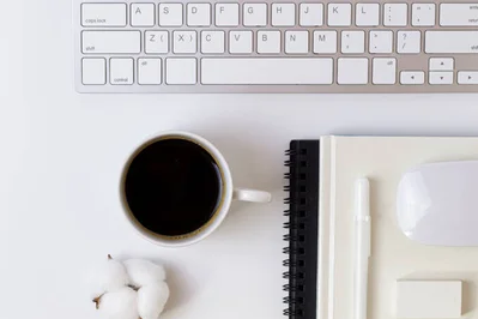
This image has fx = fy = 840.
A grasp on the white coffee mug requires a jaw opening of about 3.9 in.
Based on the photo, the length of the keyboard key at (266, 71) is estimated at 3.5 in.
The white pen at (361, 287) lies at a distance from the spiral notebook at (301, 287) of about 1.6 in.
